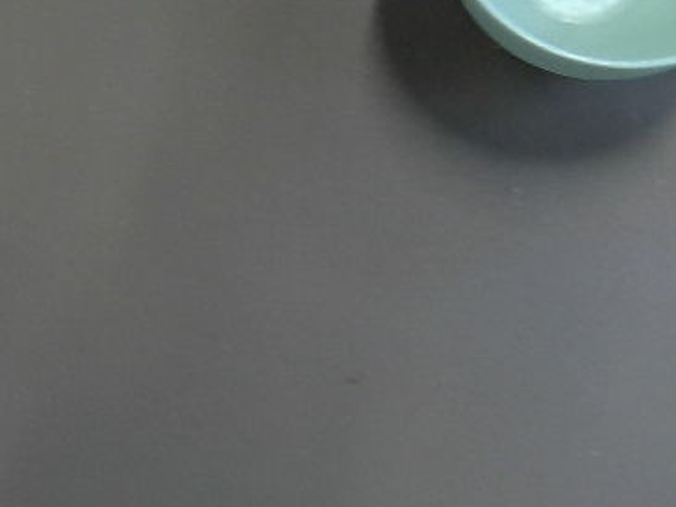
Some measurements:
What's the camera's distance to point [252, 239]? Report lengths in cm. 34.8 cm
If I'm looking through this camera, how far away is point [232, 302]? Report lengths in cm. 34.4 cm
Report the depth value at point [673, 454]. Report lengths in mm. 338 mm
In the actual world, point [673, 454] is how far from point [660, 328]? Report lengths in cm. 5.0 cm
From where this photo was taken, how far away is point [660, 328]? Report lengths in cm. 34.7 cm
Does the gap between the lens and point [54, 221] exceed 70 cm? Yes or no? no
